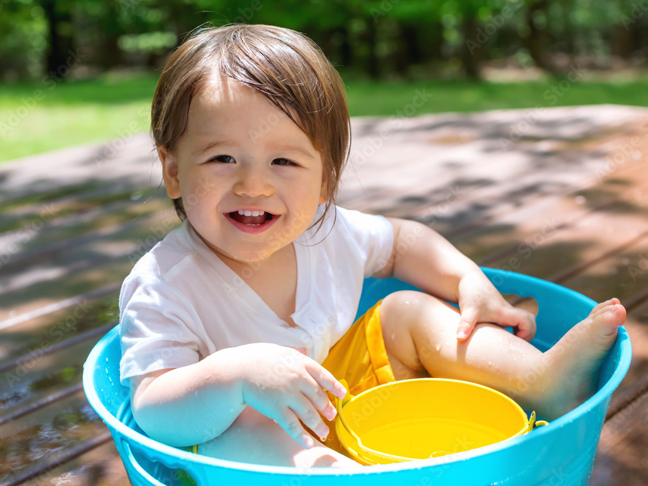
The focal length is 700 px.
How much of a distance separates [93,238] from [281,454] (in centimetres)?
155

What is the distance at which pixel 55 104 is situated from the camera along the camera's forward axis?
25.5 ft

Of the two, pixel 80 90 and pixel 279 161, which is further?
pixel 80 90

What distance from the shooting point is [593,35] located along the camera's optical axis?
35.0 feet

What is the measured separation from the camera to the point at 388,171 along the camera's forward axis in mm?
2963

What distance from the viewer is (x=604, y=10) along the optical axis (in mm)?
10601

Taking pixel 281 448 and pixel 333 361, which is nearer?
pixel 281 448

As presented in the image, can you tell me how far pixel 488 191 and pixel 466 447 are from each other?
1584 millimetres

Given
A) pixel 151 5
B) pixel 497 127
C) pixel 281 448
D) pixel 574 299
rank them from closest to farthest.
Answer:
pixel 281 448 → pixel 574 299 → pixel 497 127 → pixel 151 5

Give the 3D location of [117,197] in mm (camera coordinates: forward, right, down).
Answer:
(2784, -821, -181)

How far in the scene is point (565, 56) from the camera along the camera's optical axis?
10.5m

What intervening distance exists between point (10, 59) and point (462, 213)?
39.3 ft

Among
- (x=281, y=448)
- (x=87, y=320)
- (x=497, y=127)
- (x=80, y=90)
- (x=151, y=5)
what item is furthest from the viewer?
(x=151, y=5)

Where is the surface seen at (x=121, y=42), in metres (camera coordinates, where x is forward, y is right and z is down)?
(12.21, -3.54, -3.49)

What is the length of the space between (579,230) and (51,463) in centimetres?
166

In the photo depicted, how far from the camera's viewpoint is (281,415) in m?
0.92

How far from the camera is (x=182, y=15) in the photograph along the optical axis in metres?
11.7

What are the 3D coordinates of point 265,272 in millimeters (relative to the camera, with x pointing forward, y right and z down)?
(1313, -109, 56)

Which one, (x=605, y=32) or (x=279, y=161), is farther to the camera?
(x=605, y=32)

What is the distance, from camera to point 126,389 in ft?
4.25

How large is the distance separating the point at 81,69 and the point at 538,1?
772 cm

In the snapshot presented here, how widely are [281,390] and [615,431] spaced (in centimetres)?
70

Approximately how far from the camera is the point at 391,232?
4.89 ft
